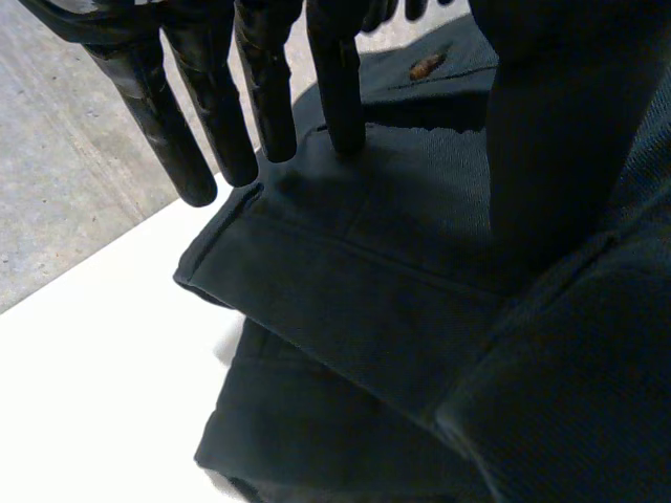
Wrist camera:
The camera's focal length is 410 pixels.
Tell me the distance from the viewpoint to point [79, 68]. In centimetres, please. From the lens, point [79, 68] is about 51.6 centimetres away.
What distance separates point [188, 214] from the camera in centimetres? The z-distance from the camera to point [188, 214] is 49.5 centimetres.
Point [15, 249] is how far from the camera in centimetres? Point [15, 249] appears at a camera distance of 50.6 centimetres.
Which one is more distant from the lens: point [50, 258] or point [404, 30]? Of point [50, 258] and point [404, 30], the one with the larger depth is point [404, 30].
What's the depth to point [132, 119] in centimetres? The range from the camera to point [132, 119] is 56.2 centimetres.
